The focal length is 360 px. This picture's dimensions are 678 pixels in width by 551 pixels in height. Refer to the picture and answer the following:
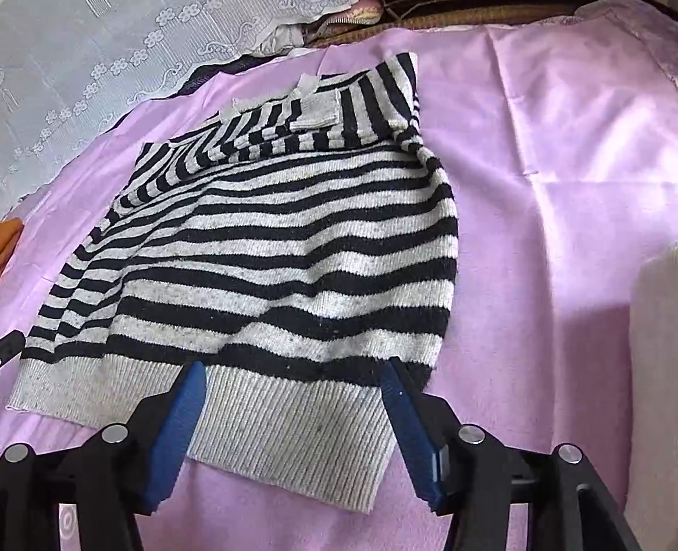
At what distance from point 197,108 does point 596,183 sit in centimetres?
61.7

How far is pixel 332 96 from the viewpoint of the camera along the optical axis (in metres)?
0.366

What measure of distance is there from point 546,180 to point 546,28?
34.3 cm

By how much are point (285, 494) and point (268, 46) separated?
76.9 centimetres

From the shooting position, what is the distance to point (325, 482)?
132mm

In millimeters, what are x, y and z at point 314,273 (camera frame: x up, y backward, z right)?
(1, -213, -14)

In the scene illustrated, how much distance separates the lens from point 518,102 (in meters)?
0.291

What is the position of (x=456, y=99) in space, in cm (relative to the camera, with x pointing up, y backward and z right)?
(17.8, -32.3, 12.6)

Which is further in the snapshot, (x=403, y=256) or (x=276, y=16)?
(x=276, y=16)

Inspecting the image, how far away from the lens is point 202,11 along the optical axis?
57.3 cm

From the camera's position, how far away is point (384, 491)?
0.126m

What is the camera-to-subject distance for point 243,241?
25.1 centimetres

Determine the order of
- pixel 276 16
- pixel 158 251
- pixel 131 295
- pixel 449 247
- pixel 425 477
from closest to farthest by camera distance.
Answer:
1. pixel 425 477
2. pixel 449 247
3. pixel 131 295
4. pixel 158 251
5. pixel 276 16

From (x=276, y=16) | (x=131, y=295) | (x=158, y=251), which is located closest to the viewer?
(x=131, y=295)

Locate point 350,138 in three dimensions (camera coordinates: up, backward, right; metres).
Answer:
(0.120, -0.301, 0.013)

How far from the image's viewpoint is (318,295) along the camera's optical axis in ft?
0.630

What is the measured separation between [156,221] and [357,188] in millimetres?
204

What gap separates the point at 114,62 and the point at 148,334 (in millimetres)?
819

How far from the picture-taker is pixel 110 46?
1.959 ft

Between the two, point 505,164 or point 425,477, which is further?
point 505,164

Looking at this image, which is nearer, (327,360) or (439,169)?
(327,360)

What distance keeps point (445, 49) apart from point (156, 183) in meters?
0.394

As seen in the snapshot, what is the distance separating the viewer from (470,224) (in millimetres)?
206
